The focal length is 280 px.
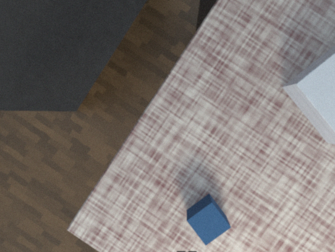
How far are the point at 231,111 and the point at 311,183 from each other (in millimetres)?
140

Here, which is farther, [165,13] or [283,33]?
[165,13]

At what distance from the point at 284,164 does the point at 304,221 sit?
0.266ft

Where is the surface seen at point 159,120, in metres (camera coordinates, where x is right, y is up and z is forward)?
(-0.010, 0.007, 0.375)

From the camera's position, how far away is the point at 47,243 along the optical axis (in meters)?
1.160

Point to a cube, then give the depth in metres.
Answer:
[207,219], 0.339 metres

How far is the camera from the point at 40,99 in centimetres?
80.2

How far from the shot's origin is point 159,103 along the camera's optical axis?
37.4cm

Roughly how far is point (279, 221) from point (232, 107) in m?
0.164

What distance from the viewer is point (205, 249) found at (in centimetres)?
38.0

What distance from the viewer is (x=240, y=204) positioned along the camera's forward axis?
0.374 meters

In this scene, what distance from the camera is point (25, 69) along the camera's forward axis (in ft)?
2.149

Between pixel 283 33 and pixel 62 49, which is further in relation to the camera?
pixel 62 49

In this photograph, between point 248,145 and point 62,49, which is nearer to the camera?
point 248,145

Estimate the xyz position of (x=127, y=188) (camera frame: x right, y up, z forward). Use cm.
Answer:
(-5.4, -8.5, 38.2)

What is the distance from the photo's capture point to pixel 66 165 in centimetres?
114.0

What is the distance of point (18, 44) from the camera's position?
1.913 feet

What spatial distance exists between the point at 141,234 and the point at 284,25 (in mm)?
333
